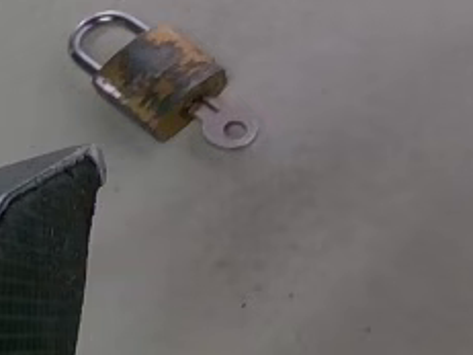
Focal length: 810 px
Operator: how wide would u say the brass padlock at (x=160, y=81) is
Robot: Best guess: 2.5 cm.
